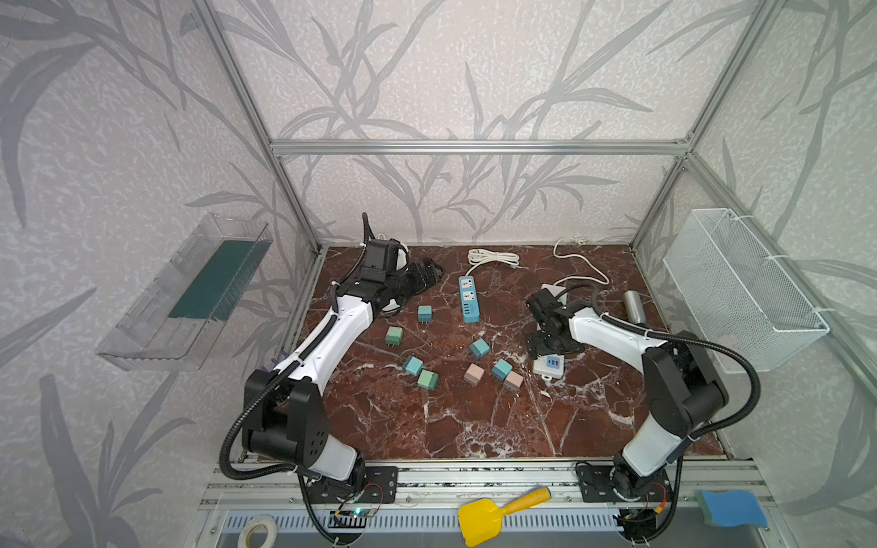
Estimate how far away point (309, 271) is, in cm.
124.3
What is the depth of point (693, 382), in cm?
48.3
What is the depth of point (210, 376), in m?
0.77
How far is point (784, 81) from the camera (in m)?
0.71
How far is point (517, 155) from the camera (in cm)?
102.8
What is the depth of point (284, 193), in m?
1.07
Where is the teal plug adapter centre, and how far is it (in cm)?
(480, 347), 95.9 cm
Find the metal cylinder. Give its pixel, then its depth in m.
(636, 311), 1.027 m
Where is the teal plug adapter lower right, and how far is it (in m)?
(502, 368), 0.918 m
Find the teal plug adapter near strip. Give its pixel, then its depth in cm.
(425, 313), 103.2 cm
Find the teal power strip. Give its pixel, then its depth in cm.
(467, 292), 107.5 cm
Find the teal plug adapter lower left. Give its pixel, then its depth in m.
(414, 365), 0.925 m
